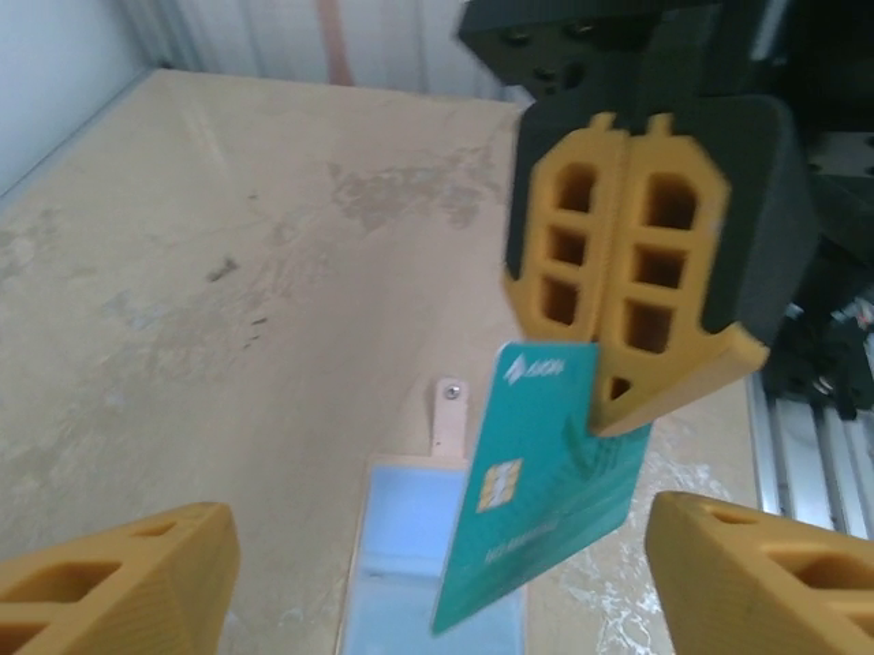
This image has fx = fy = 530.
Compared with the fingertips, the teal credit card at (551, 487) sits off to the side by 24 mm right.
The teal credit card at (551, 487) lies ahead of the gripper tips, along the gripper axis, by 17 mm.
